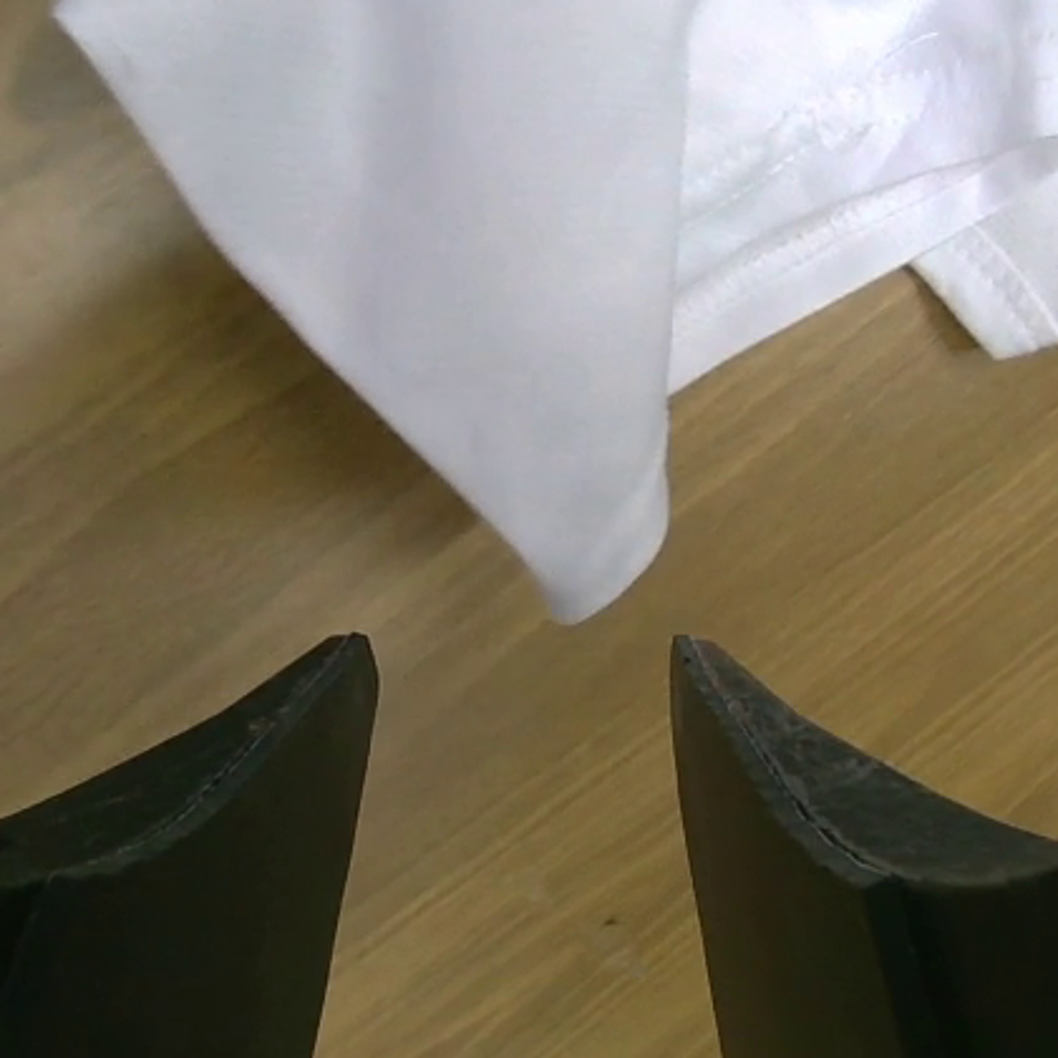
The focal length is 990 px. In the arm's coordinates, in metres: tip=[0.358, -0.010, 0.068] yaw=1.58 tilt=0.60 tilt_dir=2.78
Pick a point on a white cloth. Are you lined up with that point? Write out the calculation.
White cloth: pixel (532, 170)
Going straight down, the gripper lands at: (465, 543)
Offset right in the picture ≈ 0.008 m
Offset up in the picture ≈ 0.069 m
Picture right, in the arm's axes = (cos(yaw), sin(yaw)) = (cos(1.58), sin(1.58)) = (-0.009, 1.000)
Picture up, in the arm's axes = (-sin(yaw), cos(yaw)) = (-1.000, -0.009)
Move = offset right × picture right + offset up × picture up = 0.008 × (-0.009, 1.000) + 0.069 × (-1.000, -0.009) = (-0.069, 0.007) m
New position = tip + move = (0.358, -0.010) + (-0.069, 0.007) = (0.289, -0.003) m
Distance to move = √((-0.069)² + 0.007²) = 0.069 m
Lined up (within 0.02 m)? 0.069 ≥ 0.02, so no
